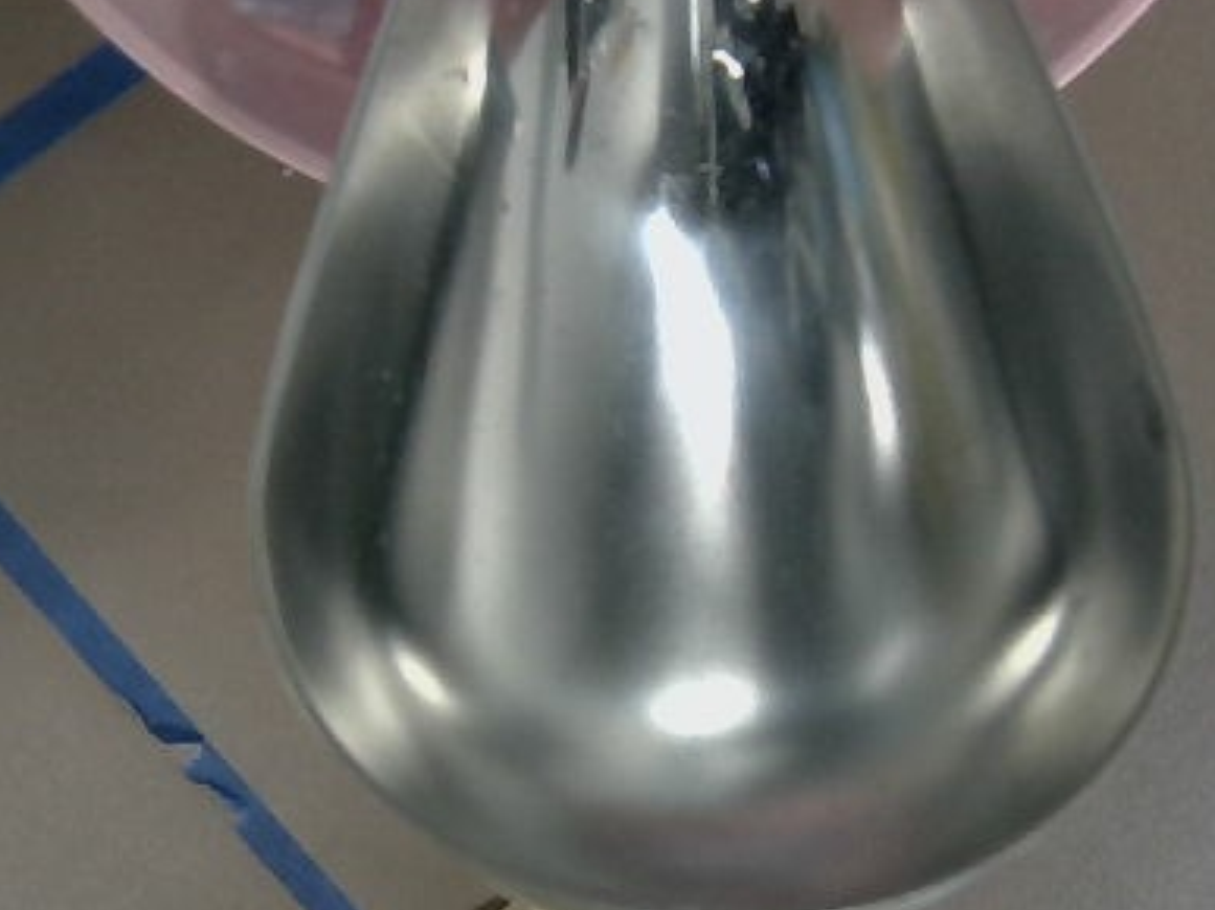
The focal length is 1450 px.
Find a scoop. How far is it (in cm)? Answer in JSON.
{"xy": [720, 491], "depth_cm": 11.5}
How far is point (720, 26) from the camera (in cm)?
15.1
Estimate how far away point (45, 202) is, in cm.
29.7
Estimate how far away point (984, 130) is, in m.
0.146
